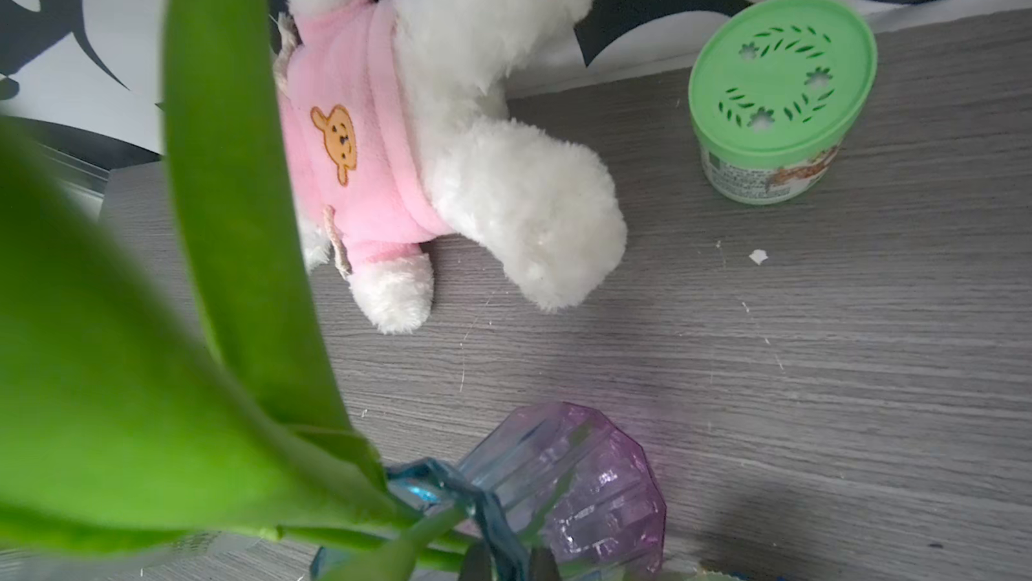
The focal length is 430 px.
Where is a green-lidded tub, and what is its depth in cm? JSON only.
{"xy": [784, 70], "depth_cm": 17.9}
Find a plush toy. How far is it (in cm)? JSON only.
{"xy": [412, 162], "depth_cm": 22.5}
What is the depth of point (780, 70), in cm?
17.9
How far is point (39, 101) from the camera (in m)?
0.417
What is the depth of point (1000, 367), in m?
0.174
